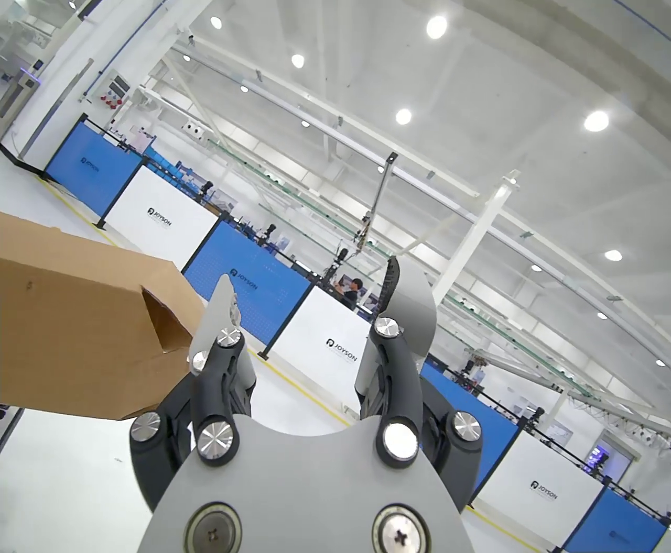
| range to the point at x=263, y=42 | 3.99 m |
| the point at x=231, y=36 to the point at x=470, y=522 straight line | 7.09 m |
| nearest pick (the point at x=230, y=43, the point at x=521, y=508) | the point at x=521, y=508 |
| distant one of the point at x=470, y=522, the point at x=585, y=242 | the point at x=585, y=242 |
| camera-to-point at x=231, y=36 distance | 4.09 m |
| the point at x=293, y=404 depth estimate | 2.35 m |
